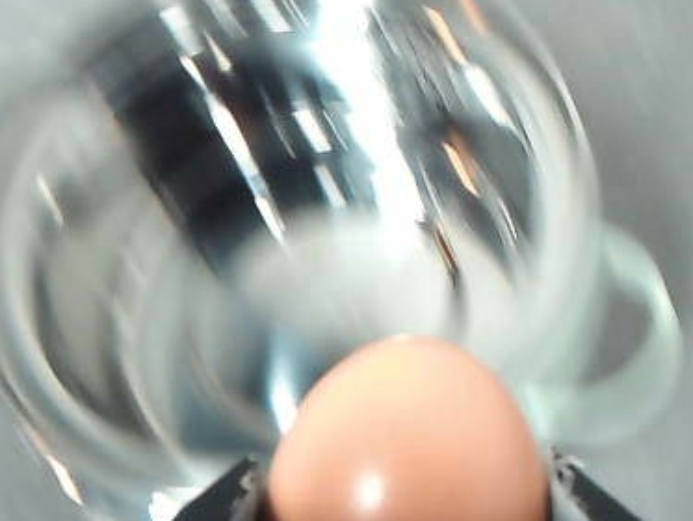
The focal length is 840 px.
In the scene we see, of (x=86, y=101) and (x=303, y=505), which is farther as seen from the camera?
(x=86, y=101)

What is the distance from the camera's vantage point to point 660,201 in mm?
429

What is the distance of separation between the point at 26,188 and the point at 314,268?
5.18 inches

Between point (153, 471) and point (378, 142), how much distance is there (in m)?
0.179

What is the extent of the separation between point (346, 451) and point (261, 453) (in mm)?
252

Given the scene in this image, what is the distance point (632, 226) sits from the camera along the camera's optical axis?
426mm

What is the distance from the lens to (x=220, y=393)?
0.372 metres

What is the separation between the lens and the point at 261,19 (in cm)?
35.1

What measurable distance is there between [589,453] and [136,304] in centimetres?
21.4

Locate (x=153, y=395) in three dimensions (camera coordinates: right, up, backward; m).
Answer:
(-0.077, -0.054, -0.340)

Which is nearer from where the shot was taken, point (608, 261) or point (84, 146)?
point (608, 261)

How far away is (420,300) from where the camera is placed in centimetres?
39.2

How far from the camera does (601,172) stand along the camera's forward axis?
44.4 centimetres

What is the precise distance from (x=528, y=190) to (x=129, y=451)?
6.87 inches

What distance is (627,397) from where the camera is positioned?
0.891 feet

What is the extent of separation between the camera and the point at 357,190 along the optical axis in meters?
0.402

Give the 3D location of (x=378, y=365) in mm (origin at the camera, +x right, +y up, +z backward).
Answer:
(5, -15, -120)

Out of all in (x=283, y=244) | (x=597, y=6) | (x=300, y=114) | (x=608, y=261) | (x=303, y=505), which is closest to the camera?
(x=303, y=505)

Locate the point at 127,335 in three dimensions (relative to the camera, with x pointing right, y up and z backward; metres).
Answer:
(-0.091, -0.032, -0.356)

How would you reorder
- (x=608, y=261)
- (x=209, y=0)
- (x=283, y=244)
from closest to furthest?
(x=608, y=261) < (x=209, y=0) < (x=283, y=244)

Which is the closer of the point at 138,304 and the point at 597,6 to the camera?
the point at 138,304

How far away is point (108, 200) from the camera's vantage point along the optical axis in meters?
0.372

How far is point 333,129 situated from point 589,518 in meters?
0.293
